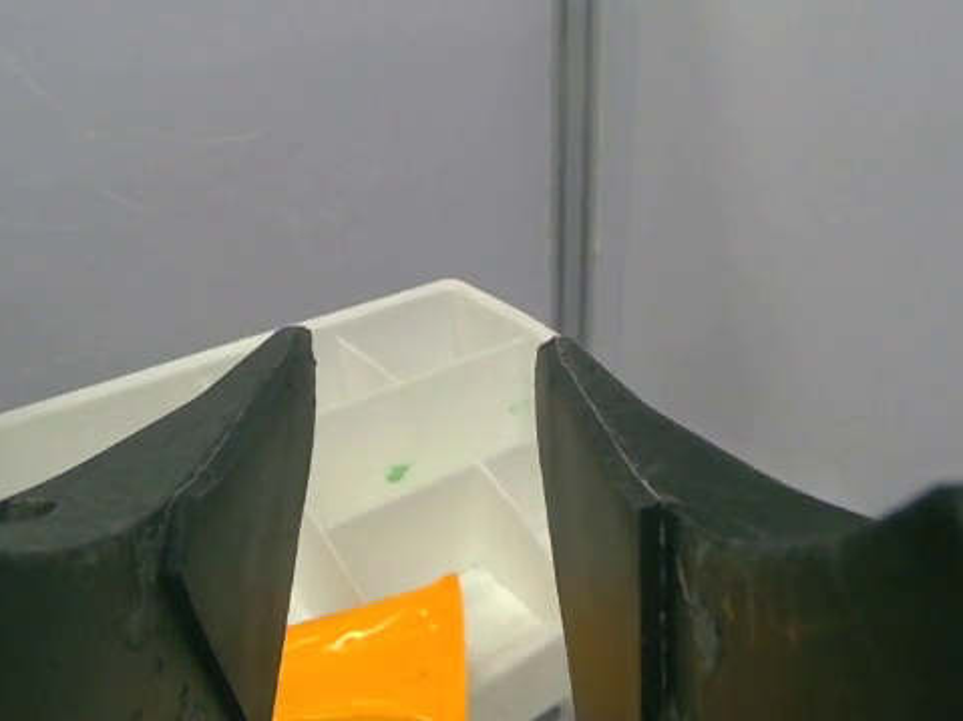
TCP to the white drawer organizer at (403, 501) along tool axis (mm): 41
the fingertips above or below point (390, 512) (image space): above
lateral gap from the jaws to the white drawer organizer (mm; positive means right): -9
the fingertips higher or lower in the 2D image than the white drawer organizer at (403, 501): higher
